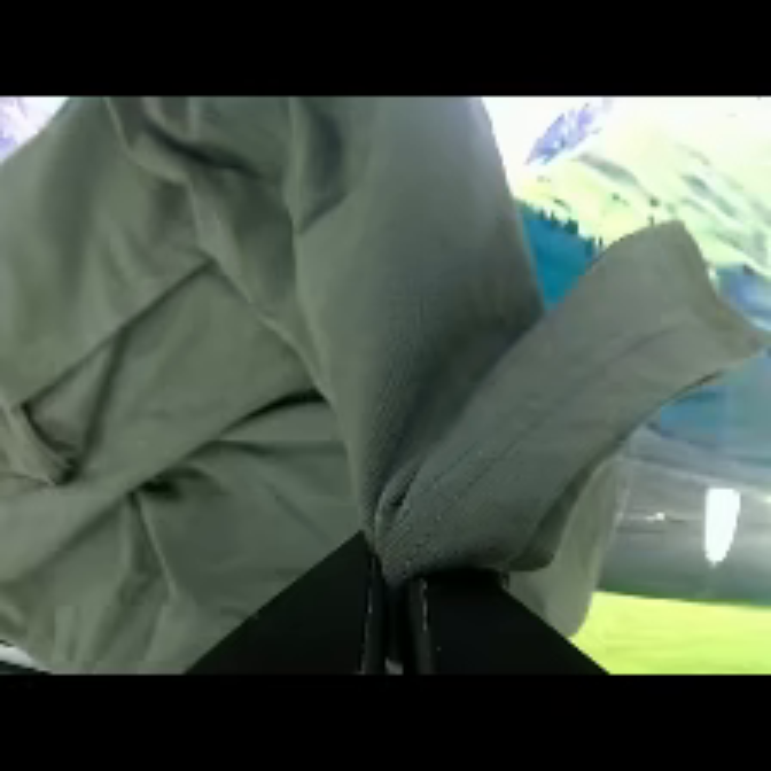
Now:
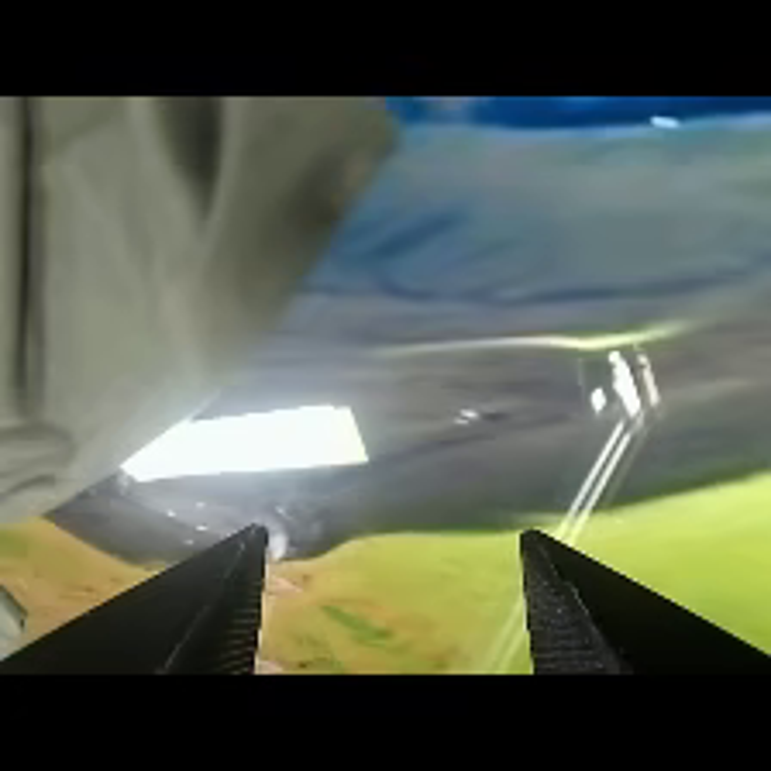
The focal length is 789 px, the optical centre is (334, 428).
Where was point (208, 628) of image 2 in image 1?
on the gripper
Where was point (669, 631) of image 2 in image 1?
on the gripper
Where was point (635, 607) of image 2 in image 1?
on the gripper
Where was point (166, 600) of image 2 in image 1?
on the gripper
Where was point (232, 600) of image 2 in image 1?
on the gripper
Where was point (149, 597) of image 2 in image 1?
on the gripper
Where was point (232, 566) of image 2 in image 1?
on the gripper
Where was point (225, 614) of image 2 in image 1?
on the gripper
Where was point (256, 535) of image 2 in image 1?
on the gripper
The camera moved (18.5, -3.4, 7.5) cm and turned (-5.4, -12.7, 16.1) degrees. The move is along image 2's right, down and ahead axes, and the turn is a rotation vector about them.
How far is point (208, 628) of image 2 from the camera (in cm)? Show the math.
Same point in image 1: it moves with the camera, so can't triangulate
Depth by eye: about 12.8 cm
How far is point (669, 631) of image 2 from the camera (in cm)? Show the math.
Same point in image 1: it moves with the camera, so can't triangulate
Depth by eye: about 11.1 cm
